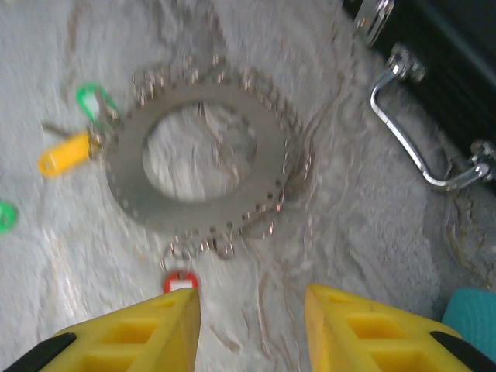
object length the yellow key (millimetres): 42
